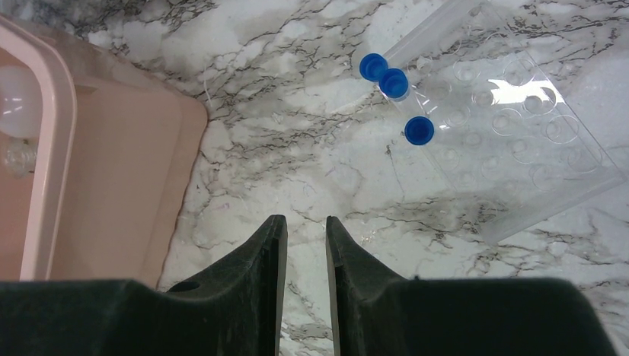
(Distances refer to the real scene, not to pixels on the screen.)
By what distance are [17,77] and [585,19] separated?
1.306 ft

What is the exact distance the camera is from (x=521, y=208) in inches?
8.41

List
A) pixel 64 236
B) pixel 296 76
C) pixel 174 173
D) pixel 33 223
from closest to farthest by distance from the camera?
pixel 33 223 < pixel 64 236 < pixel 296 76 < pixel 174 173

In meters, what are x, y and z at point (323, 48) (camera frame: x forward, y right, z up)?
(0.257, 0.007, 0.101)

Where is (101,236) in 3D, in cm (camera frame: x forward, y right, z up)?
(24.9, -16.1, -4.5)

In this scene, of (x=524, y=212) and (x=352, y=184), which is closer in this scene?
(x=524, y=212)

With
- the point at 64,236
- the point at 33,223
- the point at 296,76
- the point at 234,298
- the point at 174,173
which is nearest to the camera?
the point at 234,298

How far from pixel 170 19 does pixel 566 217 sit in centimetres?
36.4

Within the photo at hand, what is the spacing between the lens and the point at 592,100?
0.628 ft

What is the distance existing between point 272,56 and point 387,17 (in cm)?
9.7

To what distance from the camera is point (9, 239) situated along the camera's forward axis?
377mm

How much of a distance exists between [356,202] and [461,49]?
0.427 feet

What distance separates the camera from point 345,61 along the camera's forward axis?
0.251 m

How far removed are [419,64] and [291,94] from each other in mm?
103

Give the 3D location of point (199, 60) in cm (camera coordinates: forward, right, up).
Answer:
(31.0, -10.8, 11.0)

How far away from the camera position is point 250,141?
0.297m

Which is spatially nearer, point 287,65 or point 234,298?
point 234,298

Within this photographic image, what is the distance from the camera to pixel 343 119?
257 mm

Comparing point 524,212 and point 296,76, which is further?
point 296,76

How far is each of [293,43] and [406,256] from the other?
19.1 centimetres

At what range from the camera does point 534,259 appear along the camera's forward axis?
8.43 inches

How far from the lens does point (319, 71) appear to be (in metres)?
0.261

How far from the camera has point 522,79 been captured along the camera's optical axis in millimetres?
205
